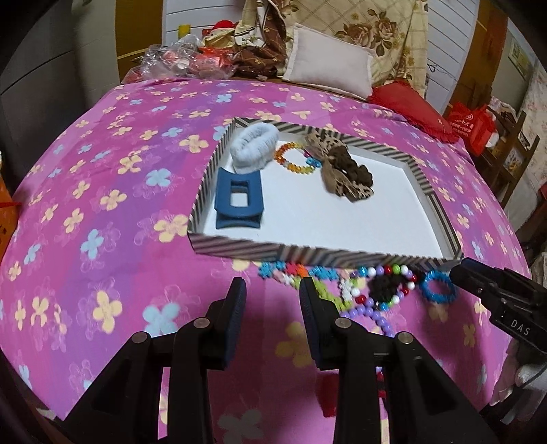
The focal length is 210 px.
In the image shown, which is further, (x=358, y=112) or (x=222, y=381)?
(x=358, y=112)

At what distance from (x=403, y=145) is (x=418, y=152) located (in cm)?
5.6

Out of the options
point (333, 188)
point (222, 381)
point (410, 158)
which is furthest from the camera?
point (410, 158)

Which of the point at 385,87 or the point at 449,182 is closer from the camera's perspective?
the point at 449,182

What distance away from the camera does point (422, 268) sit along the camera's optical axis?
0.199m

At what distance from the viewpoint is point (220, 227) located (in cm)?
21.1

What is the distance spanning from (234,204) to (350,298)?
158 mm

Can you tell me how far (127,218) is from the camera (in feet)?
0.678

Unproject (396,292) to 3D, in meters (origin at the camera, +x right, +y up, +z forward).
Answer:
(0.130, -0.067, 0.188)

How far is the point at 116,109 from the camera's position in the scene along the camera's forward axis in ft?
1.240

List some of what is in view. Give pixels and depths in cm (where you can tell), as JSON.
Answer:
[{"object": "red cushion", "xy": [407, 109], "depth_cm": 59.3}, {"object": "striped-rim white tray", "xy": [274, 251], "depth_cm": 17.6}, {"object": "purple bead string", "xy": [376, 316]}, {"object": "pale blue scrunchie", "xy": [254, 147], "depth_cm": 23.6}, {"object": "flower bead chain", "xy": [297, 273]}, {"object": "orange bead bracelet", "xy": [294, 158]}]

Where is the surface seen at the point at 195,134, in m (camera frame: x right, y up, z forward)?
(-0.137, 0.166, 0.323)

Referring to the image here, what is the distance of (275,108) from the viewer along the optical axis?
0.427 m

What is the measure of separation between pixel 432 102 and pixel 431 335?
56.11 inches

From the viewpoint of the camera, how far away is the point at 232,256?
0.625 ft

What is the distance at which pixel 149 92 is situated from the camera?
1.488 ft

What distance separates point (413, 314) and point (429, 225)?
6.18 inches

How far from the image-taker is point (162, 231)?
20.4cm
